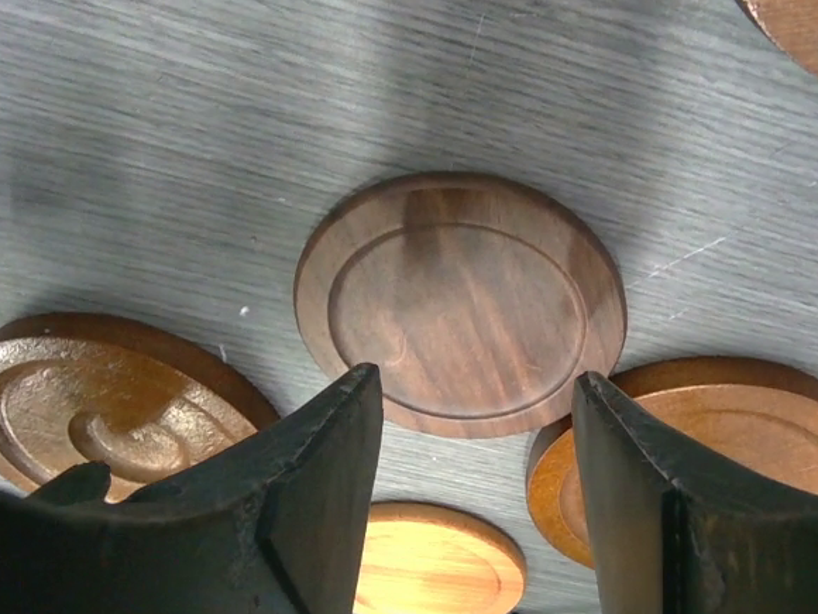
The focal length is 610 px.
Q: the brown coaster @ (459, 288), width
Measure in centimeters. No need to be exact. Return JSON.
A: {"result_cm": 9}
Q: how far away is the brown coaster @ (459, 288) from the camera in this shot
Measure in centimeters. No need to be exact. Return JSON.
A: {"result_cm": 16}
